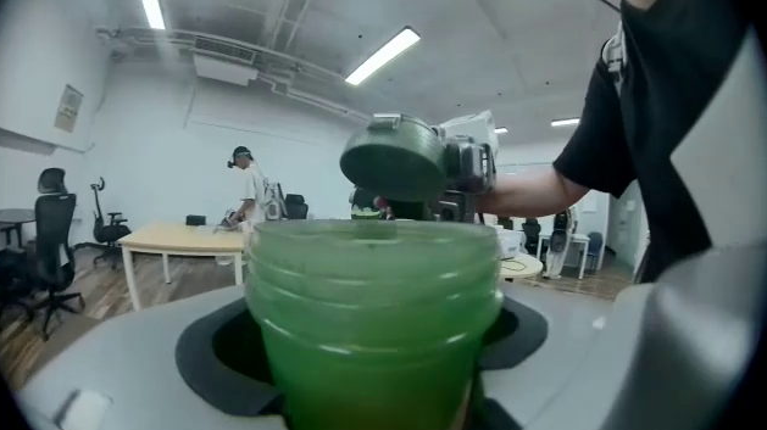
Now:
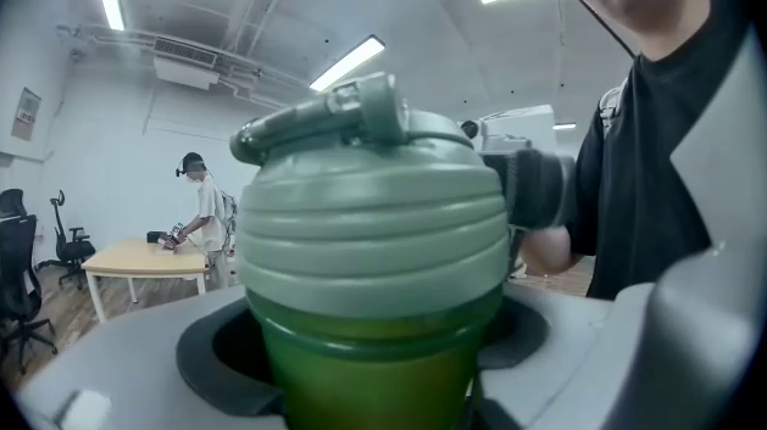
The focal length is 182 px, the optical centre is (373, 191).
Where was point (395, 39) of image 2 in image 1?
[429, 31]
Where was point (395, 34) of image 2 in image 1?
[429, 26]
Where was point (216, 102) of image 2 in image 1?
[255, 98]
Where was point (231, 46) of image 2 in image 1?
[268, 43]
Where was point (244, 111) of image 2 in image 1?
[282, 105]
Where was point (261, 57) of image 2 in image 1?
[298, 53]
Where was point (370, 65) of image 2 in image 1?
[404, 57]
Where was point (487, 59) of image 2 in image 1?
[521, 49]
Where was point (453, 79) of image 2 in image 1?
[487, 71]
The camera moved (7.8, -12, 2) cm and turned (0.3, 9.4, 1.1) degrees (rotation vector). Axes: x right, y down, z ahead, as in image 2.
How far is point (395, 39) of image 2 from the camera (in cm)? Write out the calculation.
Same point in image 1: (429, 31)
Lens distortion: too large to triangulate
Estimated depth ≈ 223.5 cm
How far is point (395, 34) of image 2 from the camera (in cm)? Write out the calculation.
Same point in image 1: (429, 26)
Lens distortion: too large to triangulate
Estimated depth ≈ 214.0 cm
